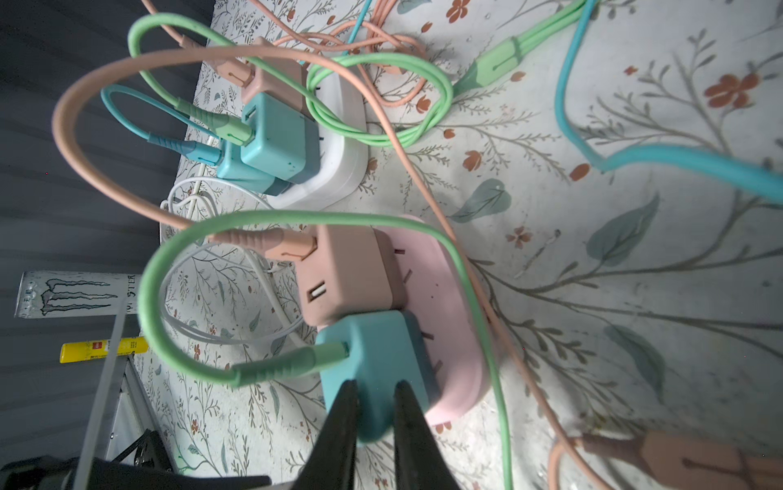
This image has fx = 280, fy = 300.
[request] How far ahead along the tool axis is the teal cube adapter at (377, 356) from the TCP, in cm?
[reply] 0.7 cm
